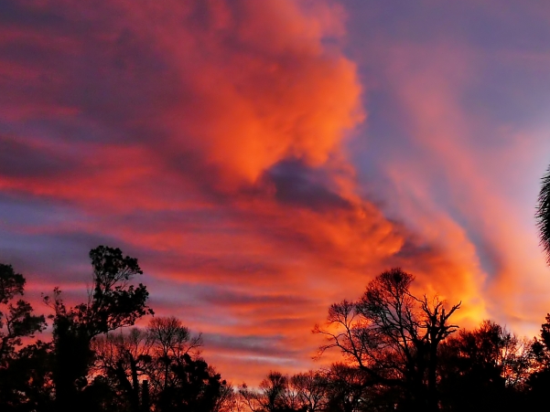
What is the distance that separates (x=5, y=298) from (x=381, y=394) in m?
29.3

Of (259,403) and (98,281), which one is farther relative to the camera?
(259,403)

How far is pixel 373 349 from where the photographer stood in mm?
36116

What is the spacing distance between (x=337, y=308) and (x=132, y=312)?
16073 mm

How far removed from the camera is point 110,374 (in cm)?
4366

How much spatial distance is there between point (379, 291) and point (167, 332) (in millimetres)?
17778

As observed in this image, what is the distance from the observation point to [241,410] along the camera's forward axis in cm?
5676

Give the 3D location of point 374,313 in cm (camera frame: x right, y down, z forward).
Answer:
(547, 590, 3609)

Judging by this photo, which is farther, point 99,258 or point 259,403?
point 259,403

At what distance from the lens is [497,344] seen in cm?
4774

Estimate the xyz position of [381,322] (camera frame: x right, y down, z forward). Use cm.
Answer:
(578, 631, 3587)

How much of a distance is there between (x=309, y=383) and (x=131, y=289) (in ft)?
63.4

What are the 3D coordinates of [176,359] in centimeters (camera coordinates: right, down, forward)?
(-629, 983, 4320)

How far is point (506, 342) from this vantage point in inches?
1892

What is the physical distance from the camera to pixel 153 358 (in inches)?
1791

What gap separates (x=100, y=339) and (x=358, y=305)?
19753mm

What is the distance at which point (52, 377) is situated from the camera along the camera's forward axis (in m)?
26.1

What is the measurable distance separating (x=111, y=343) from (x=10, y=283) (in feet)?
32.8

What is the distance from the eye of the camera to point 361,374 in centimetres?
3660

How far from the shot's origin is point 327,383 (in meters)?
45.9
